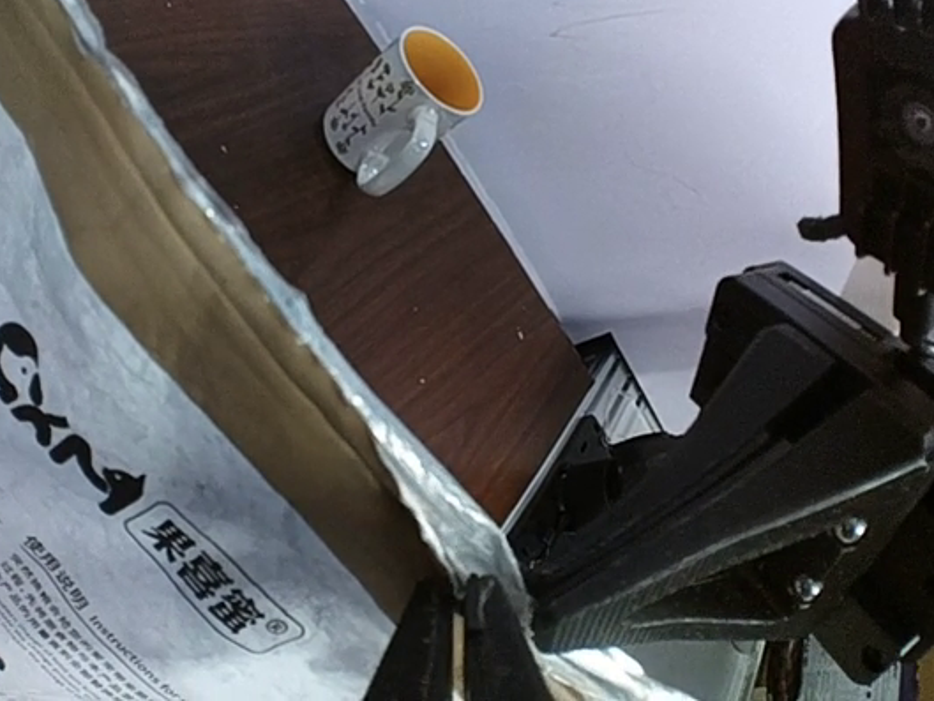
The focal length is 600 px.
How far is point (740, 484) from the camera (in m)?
0.096
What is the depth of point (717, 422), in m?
0.108
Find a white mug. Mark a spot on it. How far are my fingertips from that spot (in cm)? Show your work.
Where the fingertips would meet: at (458, 603), depth ≈ 9.3 cm
White mug: at (433, 66), depth ≈ 47.9 cm
Ahead = object depth - fingertip depth = 47.9 - 9.3 = 38.6 cm
Right of the fingertips ≈ -1.7 cm
Down from the fingertips ≈ -24.7 cm
Straight-line distance = sqrt(ahead^2 + right^2 + down^2) = sqrt(38.6^2 + (-1.7)^2 + (-24.7)^2) = 45.9 cm
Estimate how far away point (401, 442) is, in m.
0.087
